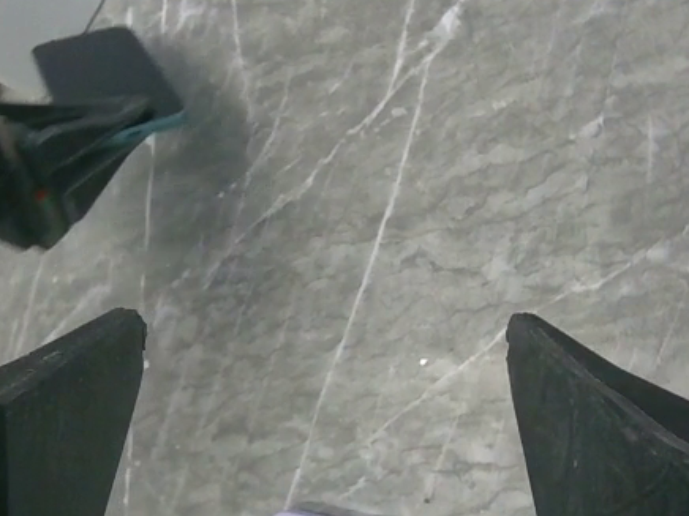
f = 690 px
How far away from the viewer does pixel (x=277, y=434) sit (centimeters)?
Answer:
38.1
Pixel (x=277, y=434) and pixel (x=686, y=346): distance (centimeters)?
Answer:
21.3
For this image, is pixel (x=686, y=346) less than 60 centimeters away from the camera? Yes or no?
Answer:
Yes
